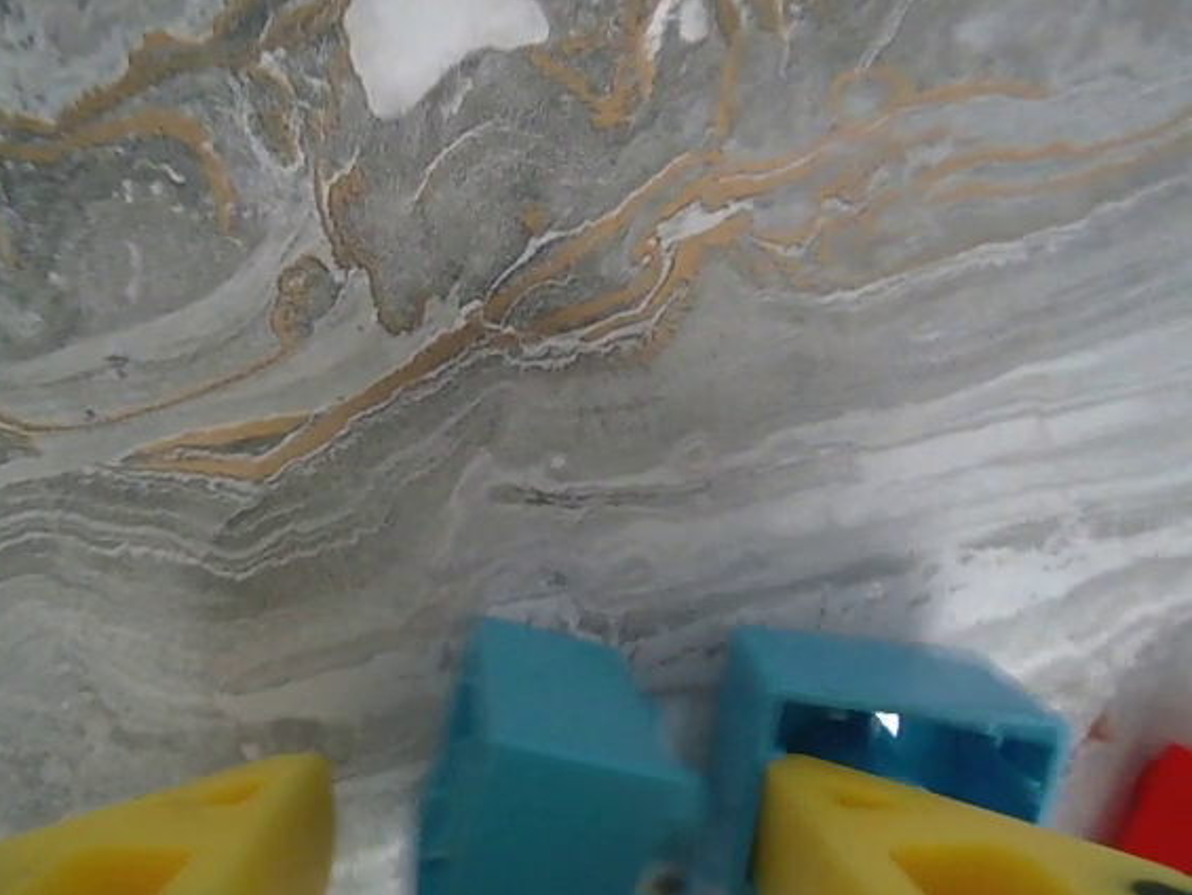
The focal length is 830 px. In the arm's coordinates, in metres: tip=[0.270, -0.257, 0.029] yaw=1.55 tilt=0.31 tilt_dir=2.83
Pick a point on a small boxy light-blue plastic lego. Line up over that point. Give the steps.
Small boxy light-blue plastic lego: pixel (549, 775)
Where the gripper would land: (538, 802)
Offset right in the image ≈ -0.001 m
Offset up in the image ≈ 0.012 m
Image right, in the arm's axes = (cos(yaw), sin(yaw)) = (cos(1.55), sin(1.55)) = (0.021, 1.000)
Image up, in the arm's axes = (-sin(yaw), cos(yaw)) = (-1.000, 0.021)
Move = offset right * image right + offset up * image up = -0.001 * (0.021, 1.000) + 0.012 * (-1.000, 0.021) = (-0.012, -0.001) m
Target = tip + move = (0.270, -0.257) + (-0.012, -0.001) = (0.258, -0.258) m
Length of the move = sqrt((-0.012)^2 + (-0.001)^2) = 0.012 m
Lined up before the move (within 0.02 m)? 0.012 < 0.02, so yes
